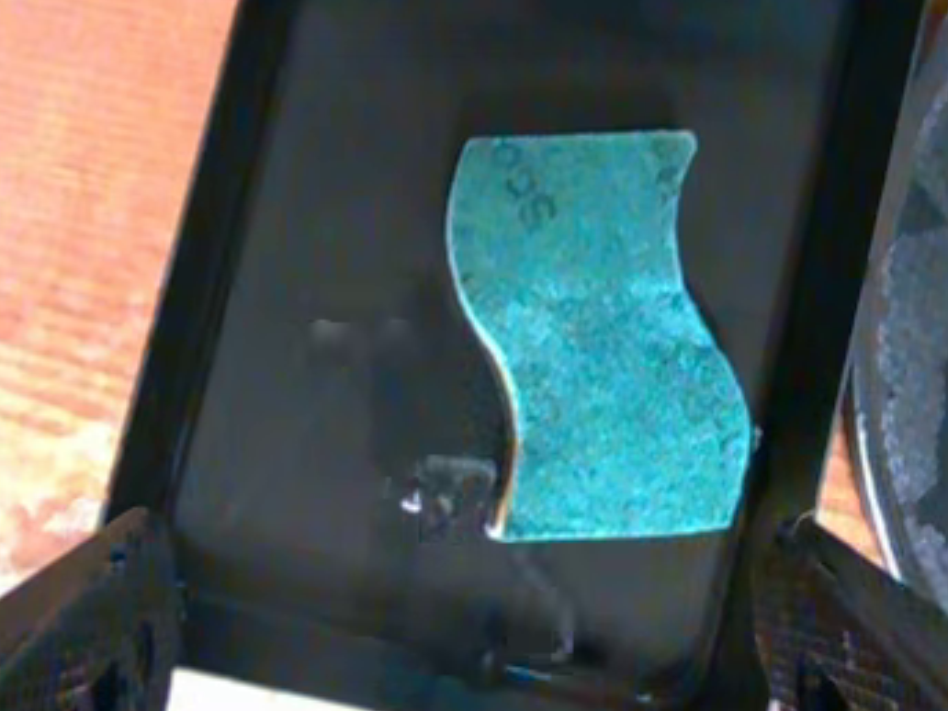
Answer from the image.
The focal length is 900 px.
sideways alignment to the teal sponge at (599, 345) = 0.039 meters to the right
Euclidean distance to the small rectangular black tray at (271, 163) from fingertips = 0.203 meters
remaining stroke from the jaw tips to the teal sponge at (599, 345) = 0.156 meters
